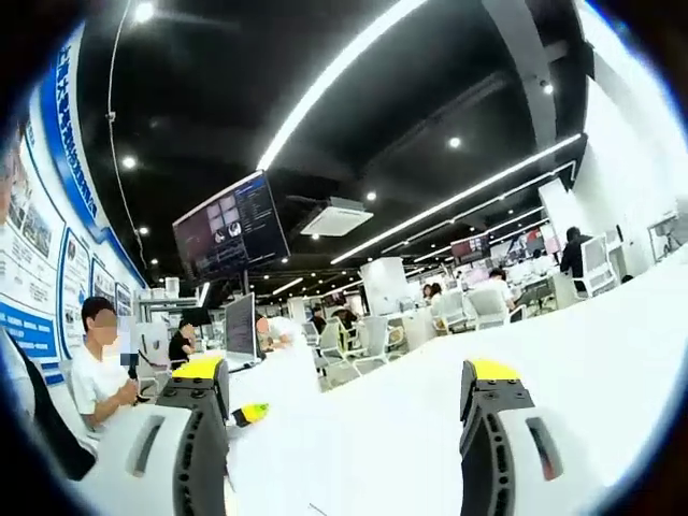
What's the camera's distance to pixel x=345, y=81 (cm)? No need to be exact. 168 centimeters
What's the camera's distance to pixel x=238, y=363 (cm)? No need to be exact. 66 centimeters
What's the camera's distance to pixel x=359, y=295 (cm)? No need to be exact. 556 centimeters
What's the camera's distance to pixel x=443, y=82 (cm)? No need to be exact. 170 centimeters
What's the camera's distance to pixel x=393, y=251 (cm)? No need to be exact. 584 centimeters
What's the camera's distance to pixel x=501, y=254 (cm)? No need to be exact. 511 centimeters
